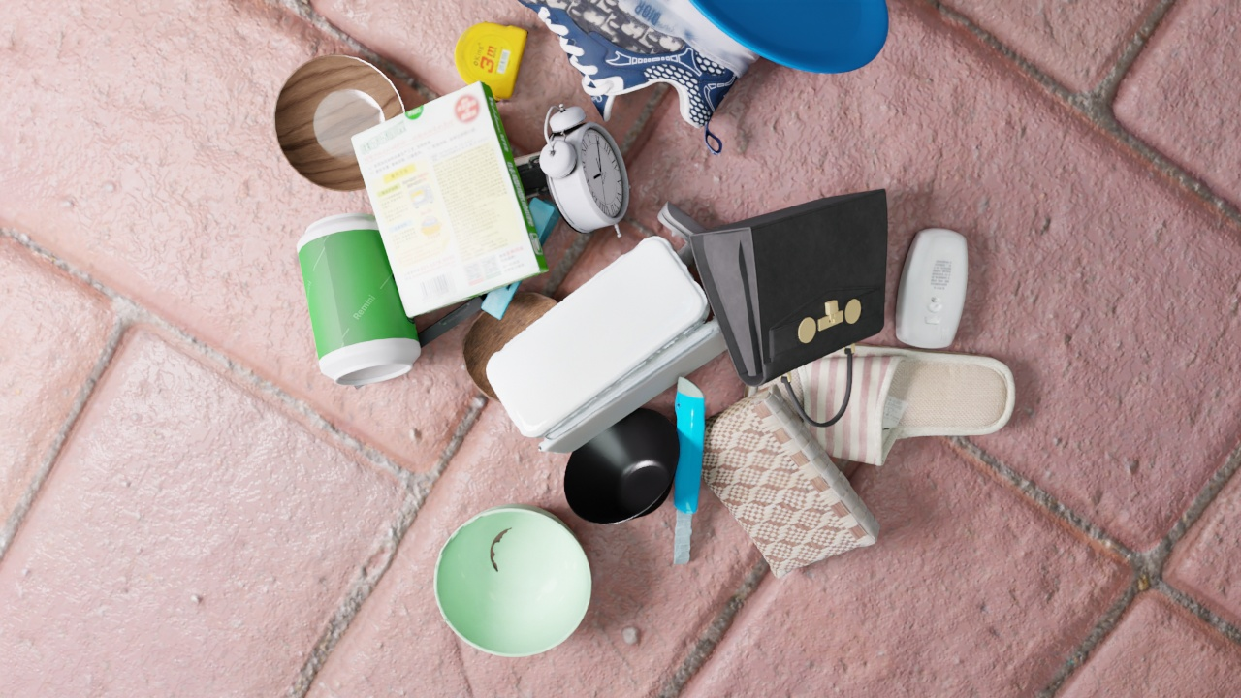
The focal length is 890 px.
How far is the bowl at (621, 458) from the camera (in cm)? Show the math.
Edge pixels: (638, 409), (638, 517)
True size parallel to the image plane ≈ 10.4 cm
Size in pixels = 517 - 409 = 108 px
Depth = focal length · true size / size in pixels = 890 · 10.4 / 108 = 85.7 cm
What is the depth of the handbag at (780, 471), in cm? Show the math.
Edge pixels: (725, 409), (835, 555)
True size parallel to the image plane ≈ 17.6 cm
Size in pixels = √((835 - 725)² + (555 - 409)²) = 183 px
Depth = focal length · true size / size in pixels = 890 · 17.6 / 183 = 85.6 cm
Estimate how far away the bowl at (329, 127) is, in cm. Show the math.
Edge pixels: (365, 60), (303, 177)
True size parallel to the image plane ≈ 12.0 cm
Size in pixels = √((365 - 303)² + (177 - 60)²) = 132 px
Depth = focal length · true size / size in pixels = 890 · 12.0 / 132 = 80.9 cm
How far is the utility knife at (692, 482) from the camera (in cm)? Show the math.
Edge pixels: (688, 379), (686, 564)
True size parallel to the image plane ≈ 17.8 cm
Size in pixels = √((688 - 686)² + (564 - 379)²) = 185 px
Depth = focal length · true size / size in pixels = 890 · 17.8 / 185 = 85.6 cm
